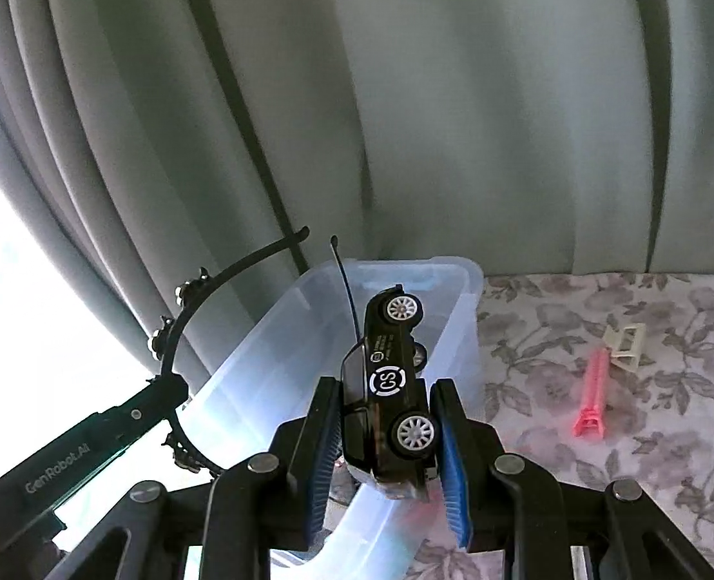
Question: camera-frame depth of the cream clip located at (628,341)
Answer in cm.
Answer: About 37.9 centimetres.

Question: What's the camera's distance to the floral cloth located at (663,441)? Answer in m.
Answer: I'd say 0.278 metres.

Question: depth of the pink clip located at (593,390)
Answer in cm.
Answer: Depth: 34.5 centimetres.

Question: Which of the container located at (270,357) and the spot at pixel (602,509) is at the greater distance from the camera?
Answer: Probably the container located at (270,357).

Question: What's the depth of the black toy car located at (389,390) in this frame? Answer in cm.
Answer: I'd say 10.6 centimetres.

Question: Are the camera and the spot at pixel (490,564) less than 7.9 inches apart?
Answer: no

